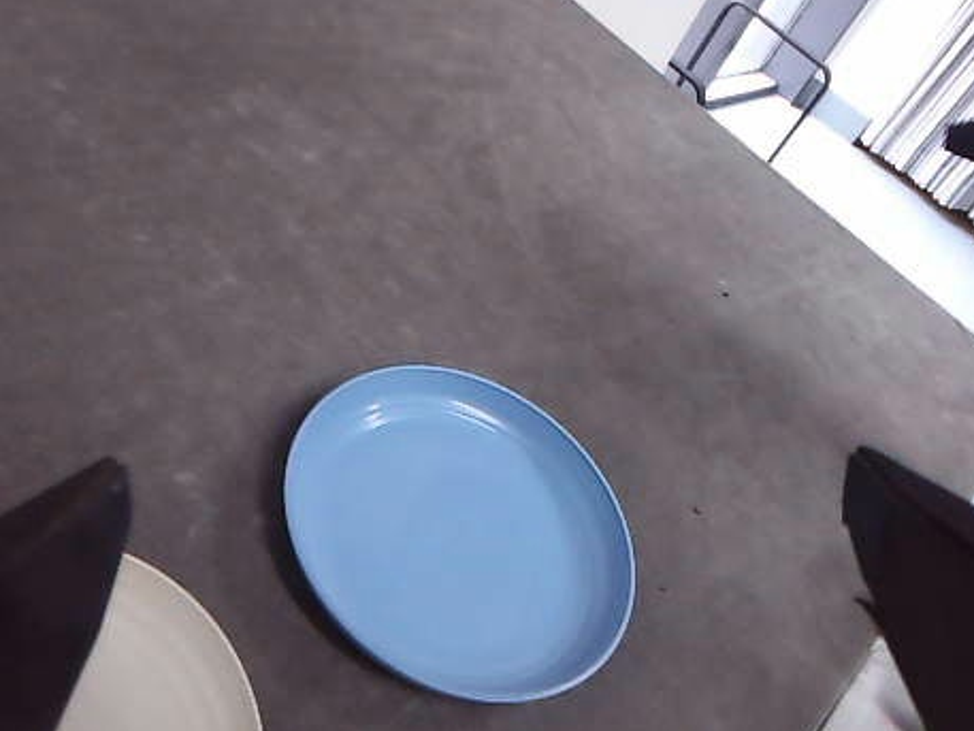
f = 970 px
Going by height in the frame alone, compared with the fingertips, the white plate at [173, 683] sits lower.
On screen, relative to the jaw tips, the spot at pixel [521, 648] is lower.
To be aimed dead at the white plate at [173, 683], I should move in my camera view down.
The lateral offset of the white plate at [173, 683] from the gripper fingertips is 13.6 cm to the left.
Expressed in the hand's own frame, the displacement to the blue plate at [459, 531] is 1.9 cm to the left, 25.8 cm down and 33.4 cm forward.
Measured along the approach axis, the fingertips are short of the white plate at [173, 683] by 21.6 cm.
